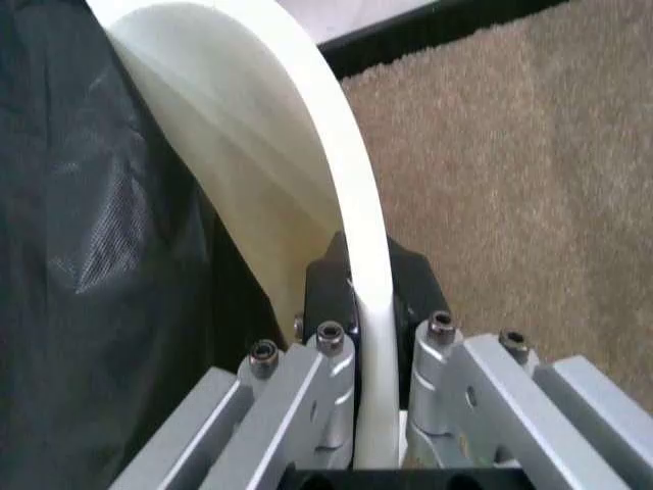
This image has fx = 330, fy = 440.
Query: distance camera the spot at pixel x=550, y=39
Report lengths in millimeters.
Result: The depth is 376 millimeters.
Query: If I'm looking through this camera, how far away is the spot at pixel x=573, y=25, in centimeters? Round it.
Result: It's about 37 centimeters away.
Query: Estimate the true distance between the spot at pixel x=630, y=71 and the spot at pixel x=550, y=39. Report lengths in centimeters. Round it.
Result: approx 8 centimeters
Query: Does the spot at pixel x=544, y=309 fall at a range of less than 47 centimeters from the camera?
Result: Yes.
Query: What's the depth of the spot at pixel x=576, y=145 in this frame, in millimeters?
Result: Somewhere near 355 millimeters.
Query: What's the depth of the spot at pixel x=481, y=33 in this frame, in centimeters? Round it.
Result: The camera is 40 centimeters from the spot at pixel x=481, y=33.
